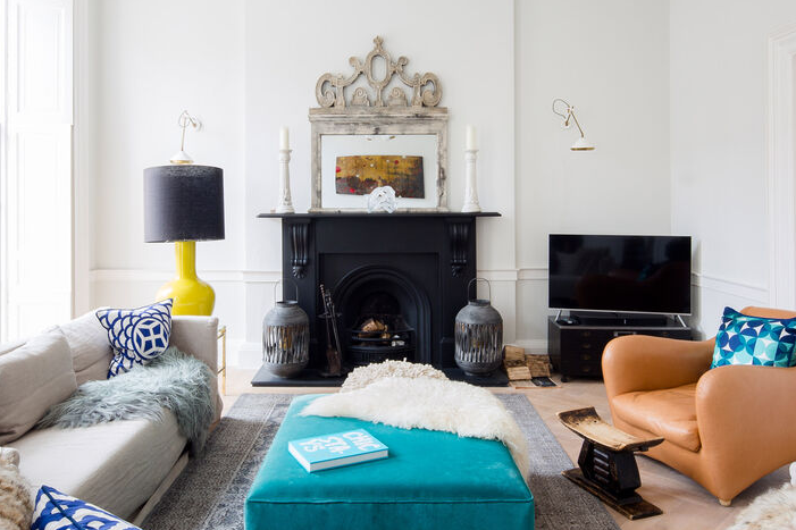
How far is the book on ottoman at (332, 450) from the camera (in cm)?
204.1
